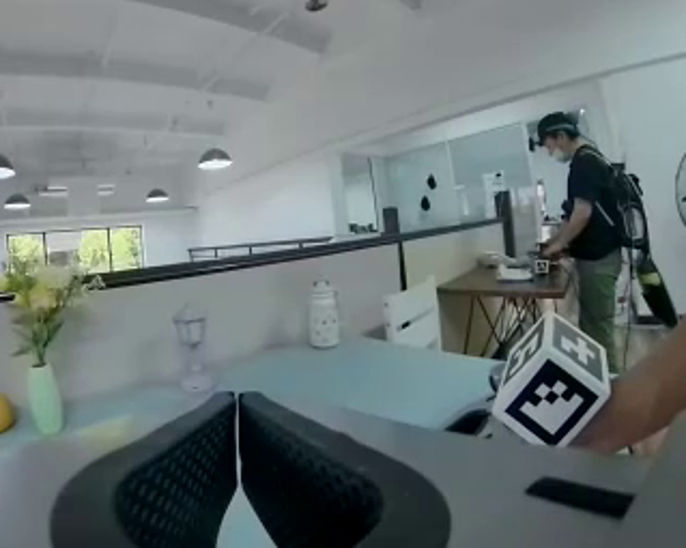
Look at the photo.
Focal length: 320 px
Does the gap between the lens and the spot at pixel <521, 160> exceed 600 cm? Yes or no?
=> No.
Does the gap between the lens and the spot at pixel <465, 69> exceed 700 cm? Yes or no?
=> No.
Does the gap between the lens and the spot at pixel <441, 265> exceed 90 cm? Yes or no?
=> Yes.
Does the gap between the lens and the spot at pixel <123, 239> exceed 1100 cm? Yes or no?
=> No.
Does the gap between the lens and the spot at pixel <123, 52> exceed 130 cm? Yes or no?
=> Yes.
